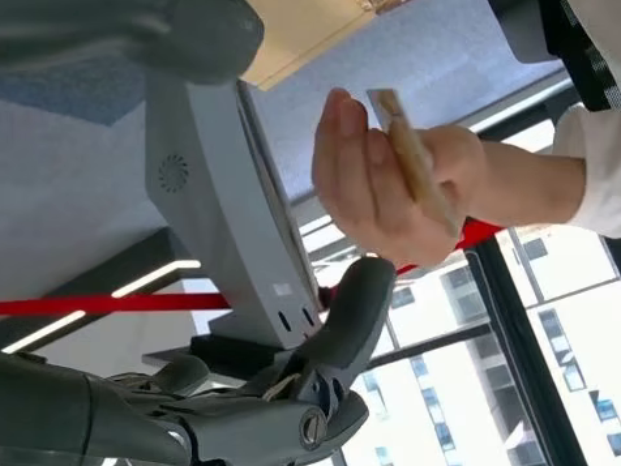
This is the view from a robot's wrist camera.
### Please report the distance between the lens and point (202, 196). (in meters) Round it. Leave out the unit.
1.2

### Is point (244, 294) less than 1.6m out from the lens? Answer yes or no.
yes

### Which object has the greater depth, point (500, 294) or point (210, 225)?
point (500, 294)

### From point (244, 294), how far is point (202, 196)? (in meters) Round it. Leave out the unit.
0.2

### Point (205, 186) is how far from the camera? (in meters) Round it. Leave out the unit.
1.2

